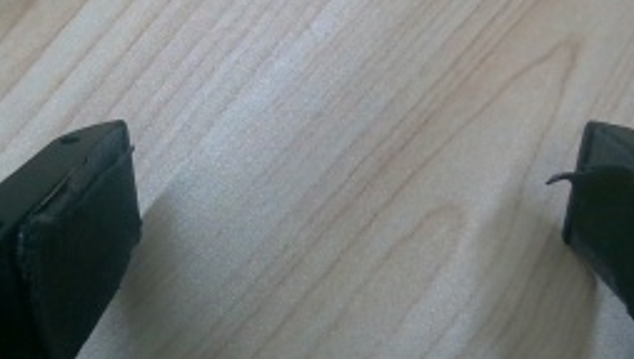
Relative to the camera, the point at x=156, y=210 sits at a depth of 4 in.
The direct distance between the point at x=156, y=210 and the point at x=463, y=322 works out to 2 in.
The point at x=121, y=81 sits 4 in from the camera.
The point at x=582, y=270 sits 4 in from the camera.
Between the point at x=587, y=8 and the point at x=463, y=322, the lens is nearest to the point at x=463, y=322.
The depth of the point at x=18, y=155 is 4 in.
